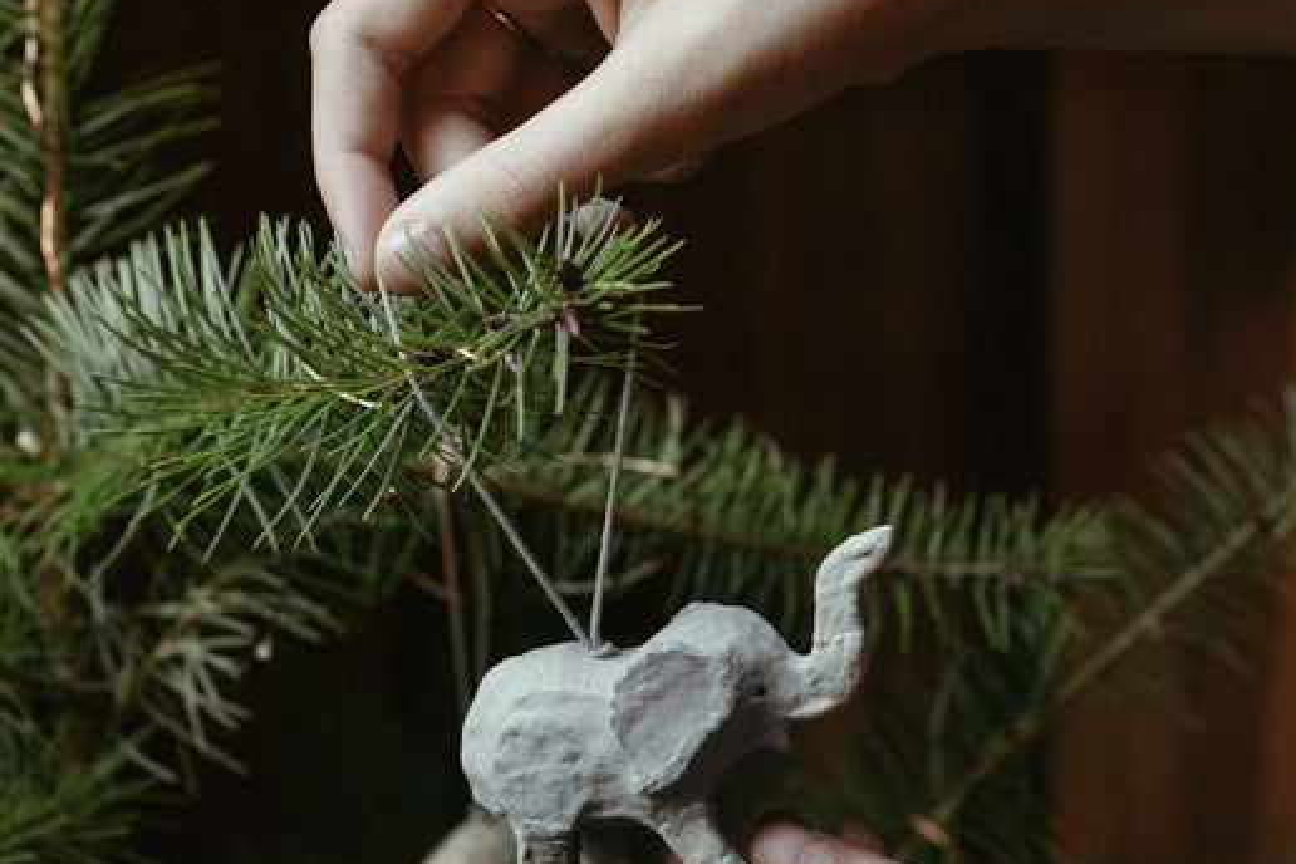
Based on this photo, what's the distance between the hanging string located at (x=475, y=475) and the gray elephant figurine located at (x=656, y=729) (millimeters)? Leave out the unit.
63
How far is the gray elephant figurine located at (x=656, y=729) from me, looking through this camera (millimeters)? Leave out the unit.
408
